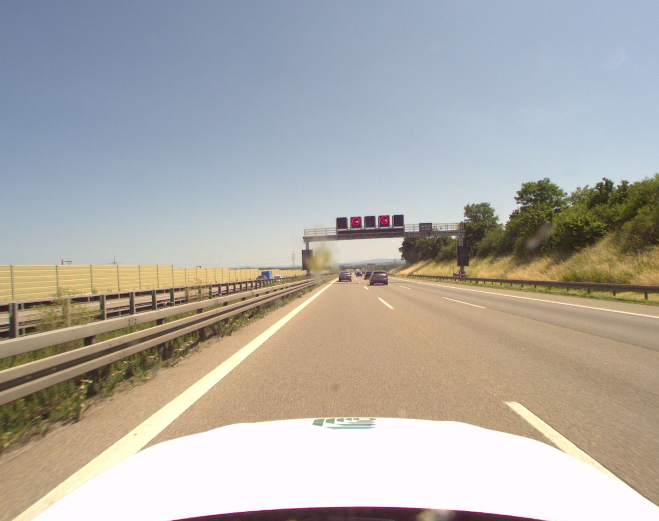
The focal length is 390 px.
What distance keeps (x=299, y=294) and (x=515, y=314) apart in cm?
1369

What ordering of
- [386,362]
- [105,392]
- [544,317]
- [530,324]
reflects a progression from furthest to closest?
[544,317] > [530,324] > [386,362] > [105,392]

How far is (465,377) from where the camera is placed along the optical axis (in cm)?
536

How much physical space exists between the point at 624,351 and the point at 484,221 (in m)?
61.7

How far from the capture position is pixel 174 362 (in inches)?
265

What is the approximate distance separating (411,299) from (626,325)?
427 inches

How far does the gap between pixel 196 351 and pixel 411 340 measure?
172 inches

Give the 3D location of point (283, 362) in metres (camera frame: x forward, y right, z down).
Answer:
(6.53, -0.76, 1.69)

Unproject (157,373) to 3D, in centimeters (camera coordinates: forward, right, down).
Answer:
(598, -261, 170)

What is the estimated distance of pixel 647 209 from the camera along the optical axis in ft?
84.9

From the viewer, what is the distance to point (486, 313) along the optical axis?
12914mm

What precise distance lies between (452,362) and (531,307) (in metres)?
10.5

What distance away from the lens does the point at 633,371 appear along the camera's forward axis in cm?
548

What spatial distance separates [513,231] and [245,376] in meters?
50.1

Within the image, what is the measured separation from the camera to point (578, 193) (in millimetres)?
40704

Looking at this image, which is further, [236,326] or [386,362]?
[236,326]

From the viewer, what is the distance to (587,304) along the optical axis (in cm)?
1530

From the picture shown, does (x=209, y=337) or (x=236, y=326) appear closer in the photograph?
(x=209, y=337)

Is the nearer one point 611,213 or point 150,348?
point 150,348

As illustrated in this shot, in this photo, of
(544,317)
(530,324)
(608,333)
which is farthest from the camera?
(544,317)

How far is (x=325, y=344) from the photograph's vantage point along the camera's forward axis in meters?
8.00

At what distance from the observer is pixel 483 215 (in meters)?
75.9

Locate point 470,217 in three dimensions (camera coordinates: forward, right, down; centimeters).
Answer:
(7700, 2804, -842)
